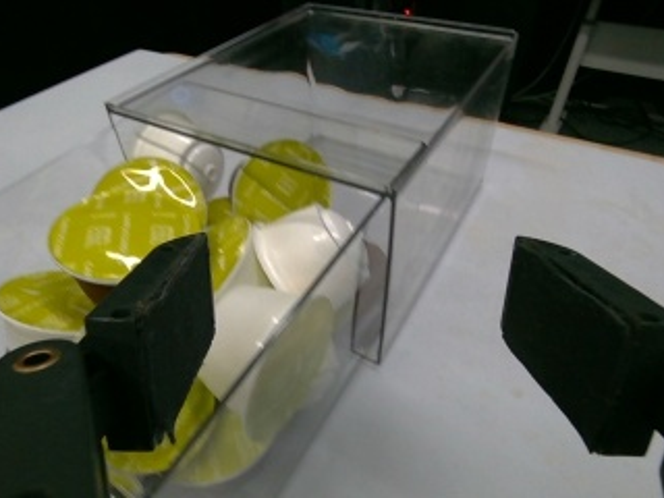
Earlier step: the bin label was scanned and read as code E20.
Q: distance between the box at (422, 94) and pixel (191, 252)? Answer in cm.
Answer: ~28.3 centimetres
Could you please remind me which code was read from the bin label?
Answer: The code read from the bin label was E20.
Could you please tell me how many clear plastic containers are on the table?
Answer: Just one.
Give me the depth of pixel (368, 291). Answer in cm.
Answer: ~19.2 centimetres
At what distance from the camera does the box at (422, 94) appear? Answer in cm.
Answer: ~32.9 centimetres
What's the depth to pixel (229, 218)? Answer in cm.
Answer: ~19.4 centimetres
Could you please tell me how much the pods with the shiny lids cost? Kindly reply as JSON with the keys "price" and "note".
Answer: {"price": null, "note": "I'm afraid the price can't be told from the photo."}
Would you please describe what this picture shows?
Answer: A clear plastic container holding white pods with yellow-green lids sits on a pale table, with a dark gripper jaw on each side of the view.
